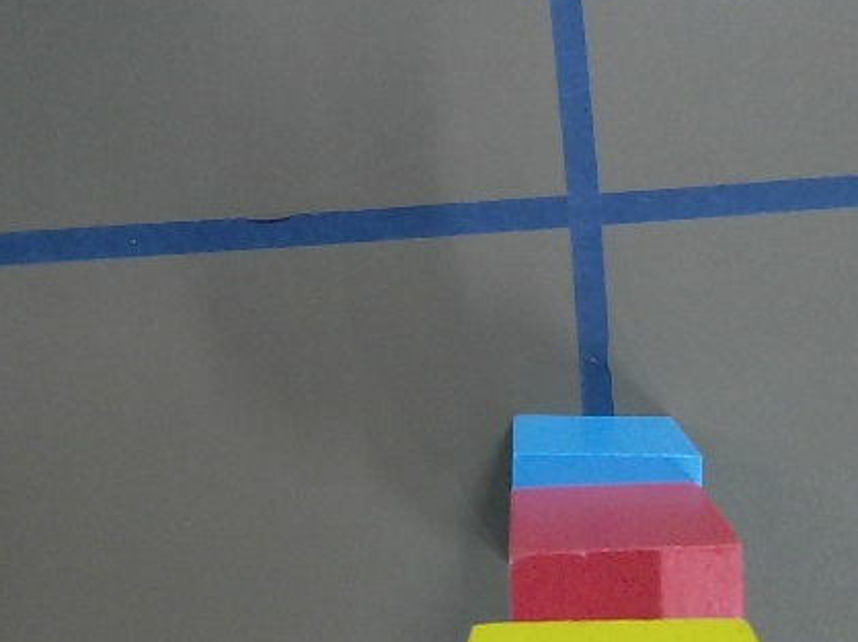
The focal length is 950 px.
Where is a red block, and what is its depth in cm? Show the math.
Pixel: (600, 550)
Edges: (509, 554), (739, 550)
Apparent size = √((739 − 509)² + (554 − 550)²) = 230 px
Physical size ≈ 4.9 cm
Depth = focal length × physical size ÷ apparent size = 950 × 4.9 ÷ 230 = 20.2 cm
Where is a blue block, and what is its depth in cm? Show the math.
Pixel: (559, 452)
Edges: (514, 451), (696, 451)
Apparent size = 696 − 514 = 182 px
Physical size ≈ 4.9 cm
Depth = focal length × physical size ÷ apparent size = 950 × 4.9 ÷ 182 = 25.6 cm
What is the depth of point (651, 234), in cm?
29.8
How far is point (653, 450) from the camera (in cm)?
25.6
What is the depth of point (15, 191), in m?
0.289
